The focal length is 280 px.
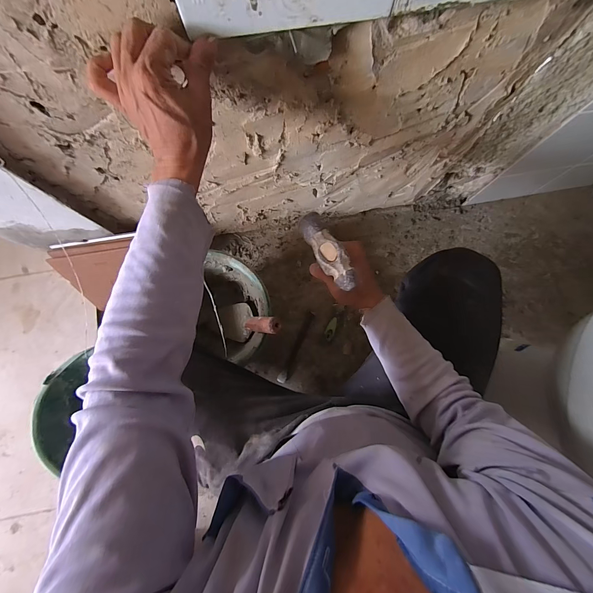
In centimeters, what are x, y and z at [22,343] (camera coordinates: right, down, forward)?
(-71.0, 12.1, 73.5)

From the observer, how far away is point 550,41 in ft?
1.18

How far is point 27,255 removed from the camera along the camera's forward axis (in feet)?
2.53

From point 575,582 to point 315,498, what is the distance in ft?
0.56

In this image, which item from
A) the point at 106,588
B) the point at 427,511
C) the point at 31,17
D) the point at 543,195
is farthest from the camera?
the point at 543,195

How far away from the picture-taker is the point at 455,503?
21.6cm

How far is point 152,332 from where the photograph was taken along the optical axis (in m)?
0.27

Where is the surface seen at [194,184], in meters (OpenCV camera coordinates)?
(-0.111, -0.122, 0.308)

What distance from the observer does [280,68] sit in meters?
0.33

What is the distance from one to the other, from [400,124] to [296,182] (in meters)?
0.21

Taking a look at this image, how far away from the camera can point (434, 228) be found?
81.7cm

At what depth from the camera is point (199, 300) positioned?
0.36 meters

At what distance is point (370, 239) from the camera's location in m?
0.82

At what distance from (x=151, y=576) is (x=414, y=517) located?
178 millimetres

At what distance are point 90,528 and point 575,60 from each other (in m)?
0.74

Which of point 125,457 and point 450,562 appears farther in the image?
point 125,457

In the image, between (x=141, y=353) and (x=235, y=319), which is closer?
(x=141, y=353)

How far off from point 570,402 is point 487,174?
1.775 ft

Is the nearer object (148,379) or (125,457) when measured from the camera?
(125,457)

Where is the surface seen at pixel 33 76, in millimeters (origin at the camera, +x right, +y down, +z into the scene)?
(-278, -232, 299)

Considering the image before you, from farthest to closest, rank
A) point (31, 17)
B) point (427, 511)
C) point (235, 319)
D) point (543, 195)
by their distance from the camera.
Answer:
point (543, 195)
point (235, 319)
point (31, 17)
point (427, 511)

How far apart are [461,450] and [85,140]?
24.43 inches

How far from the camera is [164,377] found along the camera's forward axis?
28.2cm
